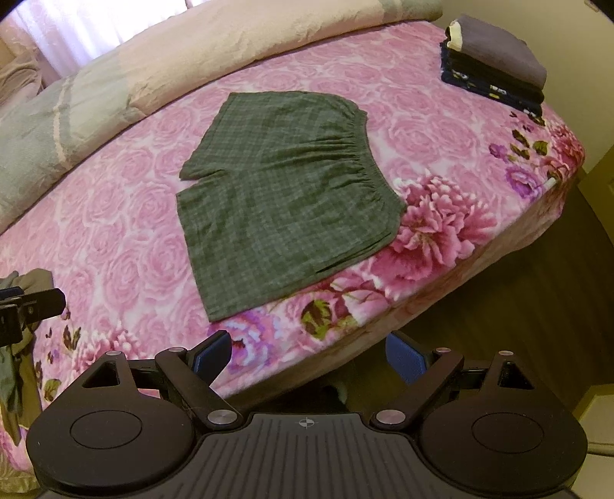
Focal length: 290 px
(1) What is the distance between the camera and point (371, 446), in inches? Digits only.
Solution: 1.9
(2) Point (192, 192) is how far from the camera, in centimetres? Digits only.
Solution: 49.5
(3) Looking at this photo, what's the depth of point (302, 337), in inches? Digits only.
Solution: 15.2
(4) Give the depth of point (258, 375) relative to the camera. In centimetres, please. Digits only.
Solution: 37.3
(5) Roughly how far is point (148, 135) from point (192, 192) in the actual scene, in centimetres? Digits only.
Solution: 28.2
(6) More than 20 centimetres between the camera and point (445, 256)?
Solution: yes
